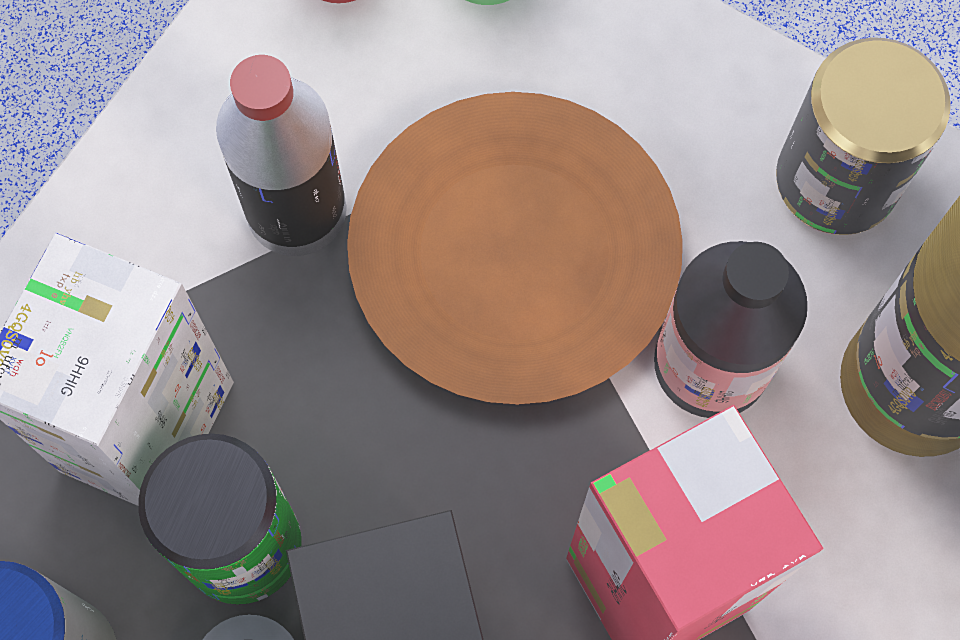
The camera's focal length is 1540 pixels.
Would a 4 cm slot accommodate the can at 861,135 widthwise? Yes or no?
No.
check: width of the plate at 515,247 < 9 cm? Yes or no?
No.
